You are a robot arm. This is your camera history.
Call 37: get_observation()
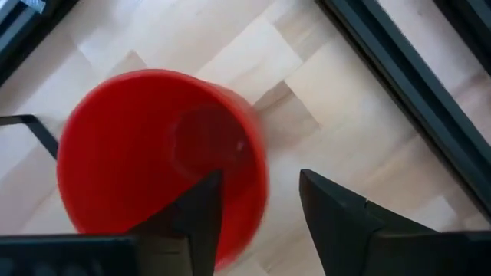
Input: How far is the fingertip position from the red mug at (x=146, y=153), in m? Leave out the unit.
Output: 0.093
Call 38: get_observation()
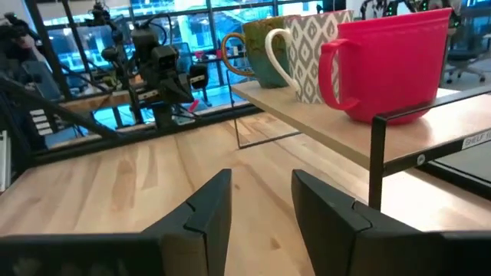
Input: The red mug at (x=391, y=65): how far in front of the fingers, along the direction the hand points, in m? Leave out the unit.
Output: 0.113
